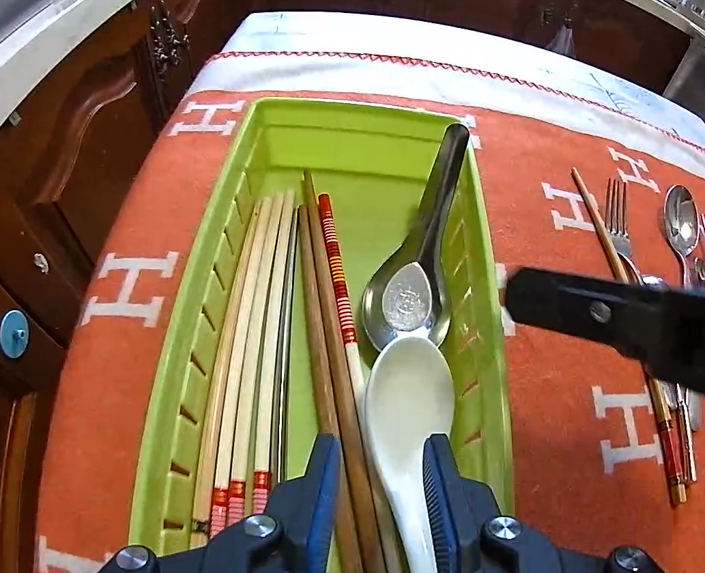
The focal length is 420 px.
How much distance separates the camera from the spot at pixel (317, 215)? Reply in plain English.
Answer: The estimated depth of the spot at pixel (317, 215) from the camera is 22 cm.
Guess how far the spot at pixel (170, 515) is from the lens. Reply in plain English.
Answer: The spot at pixel (170, 515) lies at roughly 12 cm from the camera.
From this vantage point, how far off is the spot at pixel (193, 461)? Reply in plain English.
Answer: In this image, the depth of the spot at pixel (193, 461) is roughly 14 cm.
Which is farther from the spot the photo was taken from, the spot at pixel (427, 382) or the spot at pixel (237, 24)? Reply in plain English.
Answer: As for the spot at pixel (427, 382) and the spot at pixel (237, 24), the farther away is the spot at pixel (237, 24).
More than 8 cm between the camera and the spot at pixel (341, 384)?
Answer: yep
the depth at the spot at pixel (347, 409)? Reply in plain English.
Answer: The range from the camera to the spot at pixel (347, 409) is 16 cm.
How far is the spot at pixel (170, 515) from the spot at pixel (427, 382)? Reply in plain English.
Answer: Measured point to point, the spot at pixel (170, 515) and the spot at pixel (427, 382) are 11 cm apart.
